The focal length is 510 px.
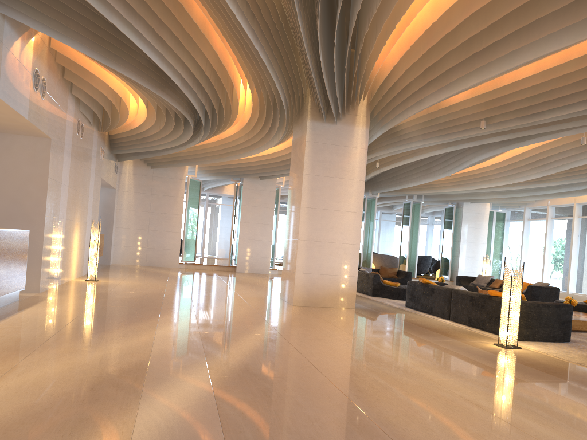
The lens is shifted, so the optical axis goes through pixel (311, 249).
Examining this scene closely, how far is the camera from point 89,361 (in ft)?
14.3

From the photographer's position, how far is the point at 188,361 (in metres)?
4.60

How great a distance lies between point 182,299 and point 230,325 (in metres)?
2.79

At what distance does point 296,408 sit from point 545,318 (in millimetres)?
5201

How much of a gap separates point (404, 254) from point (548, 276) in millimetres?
5613

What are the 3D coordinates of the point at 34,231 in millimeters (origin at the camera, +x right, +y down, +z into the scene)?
(-4614, -303, 8486)

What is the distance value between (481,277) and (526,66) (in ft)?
32.7

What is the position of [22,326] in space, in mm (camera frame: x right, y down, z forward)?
(-3195, 851, 5619)

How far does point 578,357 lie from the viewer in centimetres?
636

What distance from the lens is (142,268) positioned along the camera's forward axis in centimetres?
1661

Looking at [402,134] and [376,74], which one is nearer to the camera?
[376,74]

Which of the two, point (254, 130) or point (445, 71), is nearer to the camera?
point (445, 71)

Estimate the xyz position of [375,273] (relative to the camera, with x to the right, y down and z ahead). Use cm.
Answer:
(165, 62, 1308)

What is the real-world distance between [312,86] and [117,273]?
8426 millimetres

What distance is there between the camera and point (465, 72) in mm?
6761

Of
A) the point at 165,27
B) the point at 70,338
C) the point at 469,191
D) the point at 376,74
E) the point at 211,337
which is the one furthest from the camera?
the point at 469,191

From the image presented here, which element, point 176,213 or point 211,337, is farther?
point 176,213

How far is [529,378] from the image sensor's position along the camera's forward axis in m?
5.00

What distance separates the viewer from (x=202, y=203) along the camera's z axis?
26.0 meters

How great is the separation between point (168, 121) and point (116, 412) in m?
10.8

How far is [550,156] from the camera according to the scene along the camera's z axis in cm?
1242

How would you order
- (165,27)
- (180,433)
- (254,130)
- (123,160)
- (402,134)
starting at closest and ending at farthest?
(180,433), (165,27), (402,134), (254,130), (123,160)

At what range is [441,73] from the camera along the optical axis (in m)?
7.05
